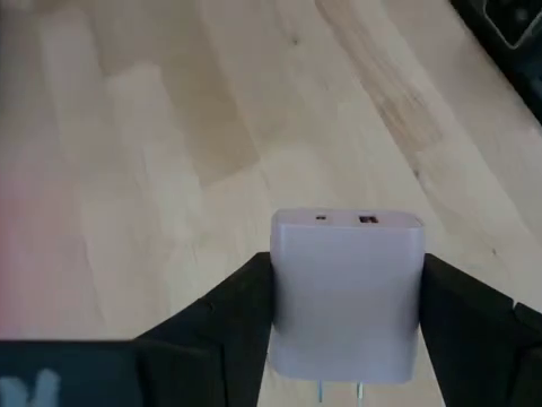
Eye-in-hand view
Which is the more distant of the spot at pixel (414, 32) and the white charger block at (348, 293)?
The spot at pixel (414, 32)
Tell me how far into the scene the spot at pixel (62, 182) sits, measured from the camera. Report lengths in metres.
About 0.296 m
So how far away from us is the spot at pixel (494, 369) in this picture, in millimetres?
About 61 mm
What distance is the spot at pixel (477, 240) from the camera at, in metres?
About 0.222 m
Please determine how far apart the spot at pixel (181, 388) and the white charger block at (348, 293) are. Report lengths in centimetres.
About 5.6 cm
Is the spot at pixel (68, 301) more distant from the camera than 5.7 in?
Yes
